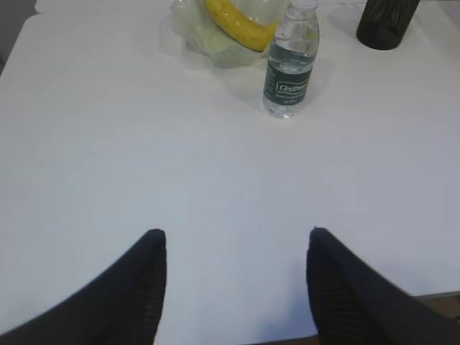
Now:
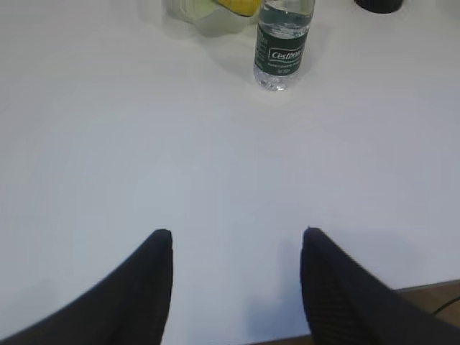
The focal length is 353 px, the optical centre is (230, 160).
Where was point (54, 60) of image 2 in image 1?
[85, 87]
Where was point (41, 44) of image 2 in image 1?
[72, 73]
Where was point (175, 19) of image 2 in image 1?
[193, 52]
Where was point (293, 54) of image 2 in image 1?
[299, 87]
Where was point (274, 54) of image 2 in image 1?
[281, 86]
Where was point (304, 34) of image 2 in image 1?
[309, 70]
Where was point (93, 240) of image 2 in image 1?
[117, 248]
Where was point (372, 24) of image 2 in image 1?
[372, 60]
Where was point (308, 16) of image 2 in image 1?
[313, 55]
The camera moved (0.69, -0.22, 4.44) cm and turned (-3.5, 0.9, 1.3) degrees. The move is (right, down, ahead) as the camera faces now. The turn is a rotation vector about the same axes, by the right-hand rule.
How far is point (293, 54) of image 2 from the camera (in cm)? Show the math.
Match in image 1: (299, 87)
Lens distortion: small
With the camera's turn undone = (299, 87) rotated by (3.5, -0.9, -1.3) degrees = (292, 63)
Disparity in y = 63 - 54 = 9 px, too small to triangulate
Depth ≈ 41.5 cm
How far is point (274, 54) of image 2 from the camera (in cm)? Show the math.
Match in image 1: (281, 86)
Lens distortion: small
With the camera's turn undone = (281, 86) rotated by (3.5, -0.9, -1.3) degrees = (274, 62)
Disparity in y = 62 - 54 = 8 px, too small to triangulate
Depth ≈ 41.4 cm
